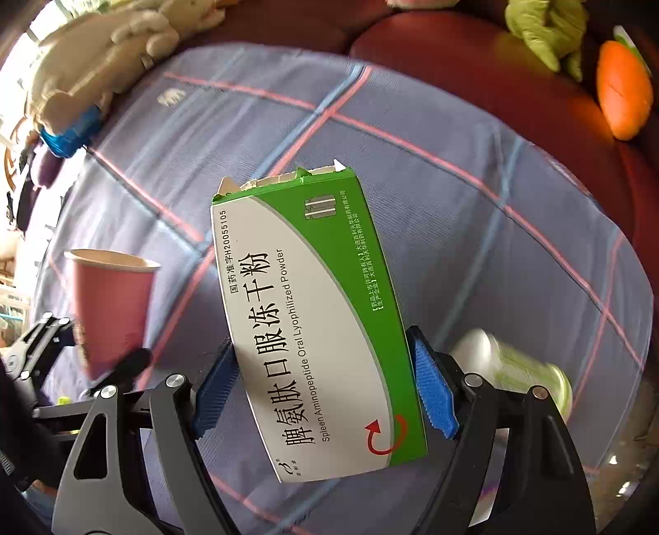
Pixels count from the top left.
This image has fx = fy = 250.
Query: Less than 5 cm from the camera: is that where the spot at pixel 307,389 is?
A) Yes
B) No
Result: B)
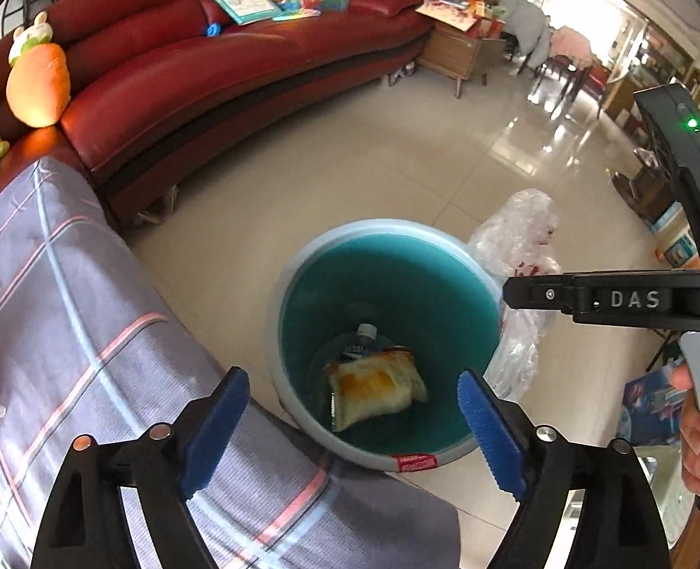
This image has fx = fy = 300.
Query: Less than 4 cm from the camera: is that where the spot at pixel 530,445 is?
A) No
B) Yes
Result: A)
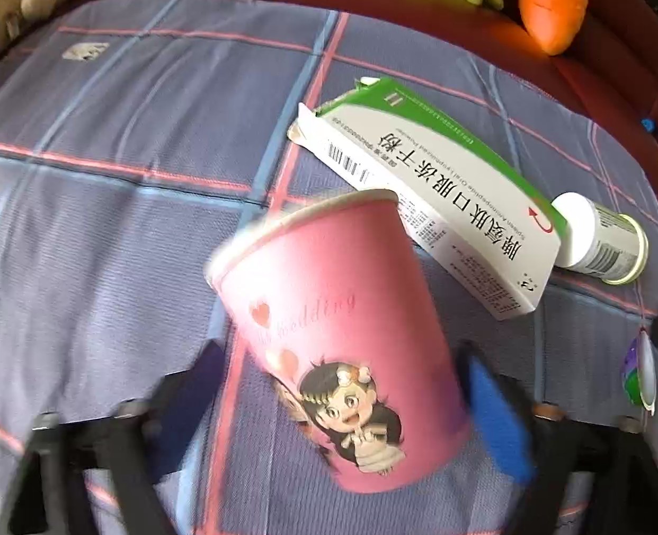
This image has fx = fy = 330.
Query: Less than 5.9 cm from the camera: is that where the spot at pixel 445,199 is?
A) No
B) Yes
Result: A)
